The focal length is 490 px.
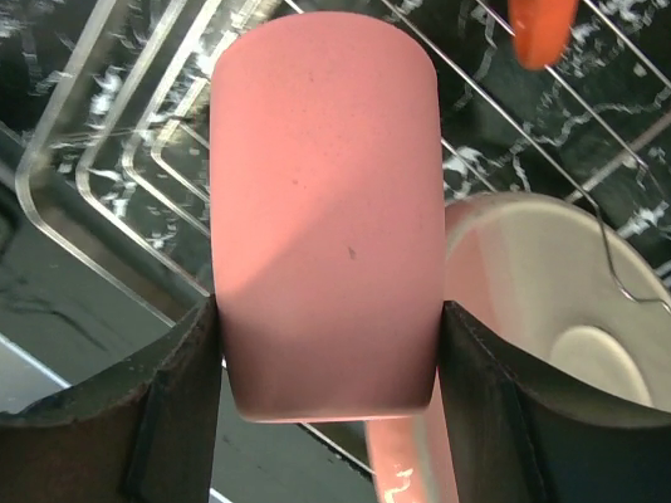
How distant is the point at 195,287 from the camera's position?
35.9 centimetres

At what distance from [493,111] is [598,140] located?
2.38 inches

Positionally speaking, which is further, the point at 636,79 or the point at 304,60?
the point at 636,79

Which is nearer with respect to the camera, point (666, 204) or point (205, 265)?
point (666, 204)

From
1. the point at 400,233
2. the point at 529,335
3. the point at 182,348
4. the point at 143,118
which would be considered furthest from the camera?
the point at 143,118

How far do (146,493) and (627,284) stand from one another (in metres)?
0.238

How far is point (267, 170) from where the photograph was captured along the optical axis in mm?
122

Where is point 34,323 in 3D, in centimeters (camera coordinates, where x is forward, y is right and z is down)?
(39.5, -24.2, 5.8)

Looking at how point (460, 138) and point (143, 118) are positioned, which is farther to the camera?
point (143, 118)

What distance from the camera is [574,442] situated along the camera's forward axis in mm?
58

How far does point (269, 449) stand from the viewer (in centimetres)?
41.3

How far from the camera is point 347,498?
42.3 cm

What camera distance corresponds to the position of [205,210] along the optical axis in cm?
33.0

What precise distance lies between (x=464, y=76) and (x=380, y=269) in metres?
0.188

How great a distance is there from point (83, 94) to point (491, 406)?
0.316 metres

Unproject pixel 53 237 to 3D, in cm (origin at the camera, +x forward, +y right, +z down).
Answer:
(36.1, -20.7, -1.1)

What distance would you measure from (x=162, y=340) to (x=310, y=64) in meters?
0.076

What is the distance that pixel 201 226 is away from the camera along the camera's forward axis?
1.103 ft

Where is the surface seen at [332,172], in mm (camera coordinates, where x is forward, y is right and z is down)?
(119, -1, -19)

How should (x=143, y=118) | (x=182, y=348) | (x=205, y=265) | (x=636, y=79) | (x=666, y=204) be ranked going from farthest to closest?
(x=205, y=265) → (x=143, y=118) → (x=666, y=204) → (x=636, y=79) → (x=182, y=348)

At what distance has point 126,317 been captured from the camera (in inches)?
14.94

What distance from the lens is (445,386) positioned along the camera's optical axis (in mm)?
131

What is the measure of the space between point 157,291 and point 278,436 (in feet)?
0.505
